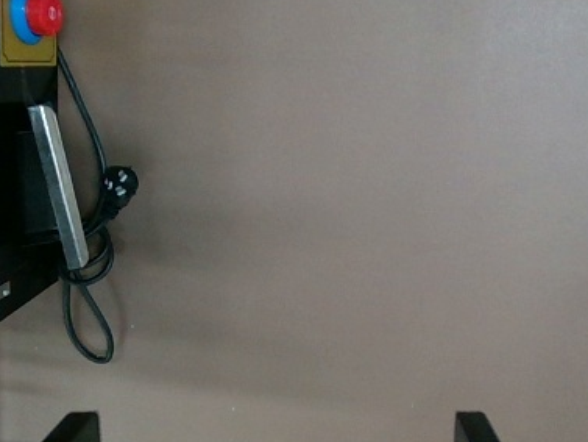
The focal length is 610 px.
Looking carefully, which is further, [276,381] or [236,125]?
[276,381]

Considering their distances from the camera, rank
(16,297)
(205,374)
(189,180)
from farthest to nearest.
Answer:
(205,374) → (189,180) → (16,297)

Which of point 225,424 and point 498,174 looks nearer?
point 498,174

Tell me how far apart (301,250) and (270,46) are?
7.97 inches

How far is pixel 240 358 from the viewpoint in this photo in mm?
655

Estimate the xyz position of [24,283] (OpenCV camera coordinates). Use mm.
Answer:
(-244, 56, 571)

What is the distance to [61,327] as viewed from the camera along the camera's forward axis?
67.9 centimetres

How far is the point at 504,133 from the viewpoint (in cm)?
55.8

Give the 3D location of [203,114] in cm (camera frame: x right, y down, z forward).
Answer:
(-8.7, -10.3, 59.3)

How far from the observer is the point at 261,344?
648 mm

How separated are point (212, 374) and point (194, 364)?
0.89 inches

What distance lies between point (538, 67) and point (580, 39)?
4.5 cm

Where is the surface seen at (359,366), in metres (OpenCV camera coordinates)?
(0.070, 0.153, 0.639)

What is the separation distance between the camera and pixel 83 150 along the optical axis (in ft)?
2.018

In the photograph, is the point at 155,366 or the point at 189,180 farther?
the point at 155,366

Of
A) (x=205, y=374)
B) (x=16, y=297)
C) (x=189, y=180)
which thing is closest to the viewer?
(x=16, y=297)

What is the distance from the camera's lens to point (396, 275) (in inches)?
23.96

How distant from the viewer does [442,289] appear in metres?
0.605

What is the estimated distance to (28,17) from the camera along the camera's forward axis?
509 mm

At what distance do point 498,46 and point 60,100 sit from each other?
422 mm

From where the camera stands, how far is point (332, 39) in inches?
22.01

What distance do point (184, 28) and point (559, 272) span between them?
1.425 ft

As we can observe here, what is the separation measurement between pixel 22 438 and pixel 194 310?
28.3 centimetres
